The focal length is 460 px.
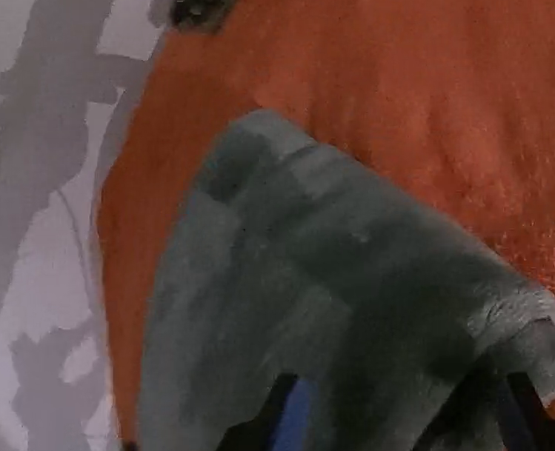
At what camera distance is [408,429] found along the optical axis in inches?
4.95

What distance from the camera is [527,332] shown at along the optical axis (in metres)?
0.113

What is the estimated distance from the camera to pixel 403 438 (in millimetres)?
126

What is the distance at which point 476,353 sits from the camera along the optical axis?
116mm
